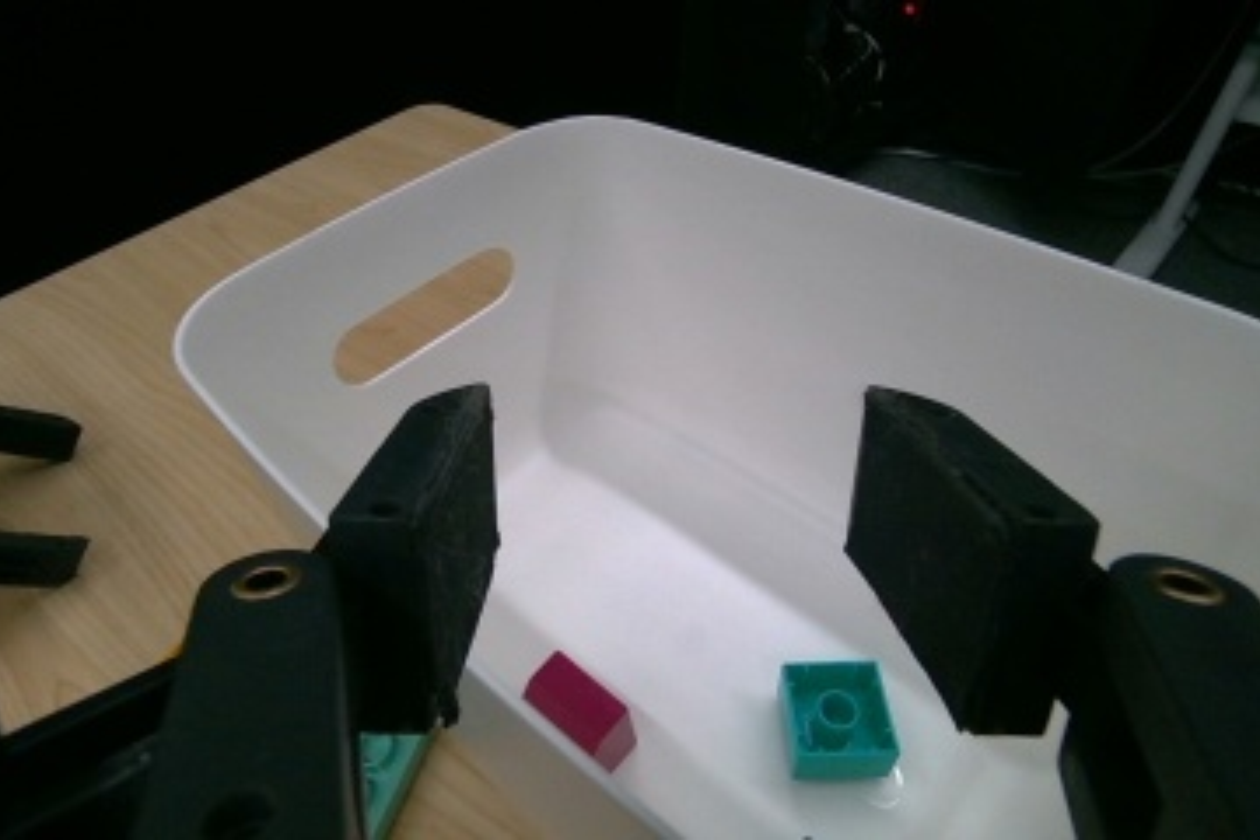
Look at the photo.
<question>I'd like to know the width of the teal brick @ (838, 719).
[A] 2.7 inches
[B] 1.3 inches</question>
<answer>B</answer>
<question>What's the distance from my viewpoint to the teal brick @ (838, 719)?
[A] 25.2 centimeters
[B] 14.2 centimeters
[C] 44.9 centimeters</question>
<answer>A</answer>
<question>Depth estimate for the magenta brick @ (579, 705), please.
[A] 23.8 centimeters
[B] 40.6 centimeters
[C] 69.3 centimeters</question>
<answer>A</answer>
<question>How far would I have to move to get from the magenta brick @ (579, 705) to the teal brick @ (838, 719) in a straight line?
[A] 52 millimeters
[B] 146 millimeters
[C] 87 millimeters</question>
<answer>C</answer>
